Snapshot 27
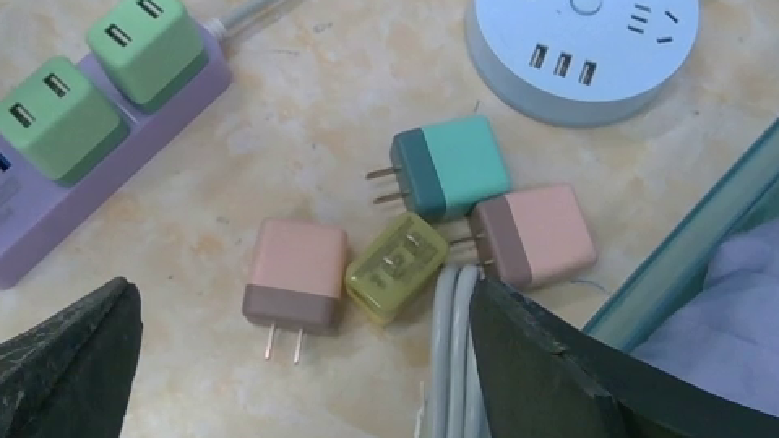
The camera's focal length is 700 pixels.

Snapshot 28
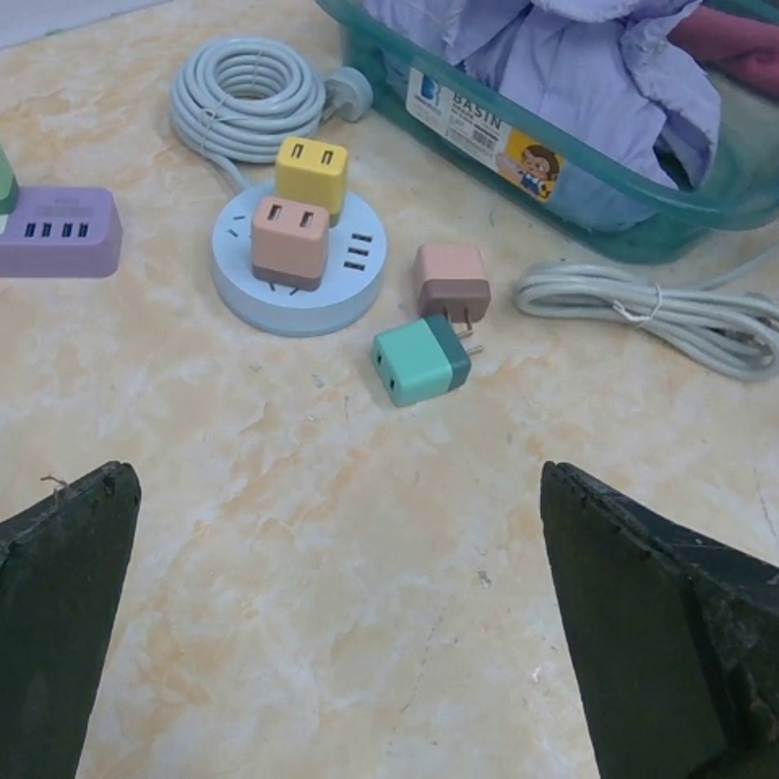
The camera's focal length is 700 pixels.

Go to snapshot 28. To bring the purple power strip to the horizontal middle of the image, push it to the right.
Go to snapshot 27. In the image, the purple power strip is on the left.
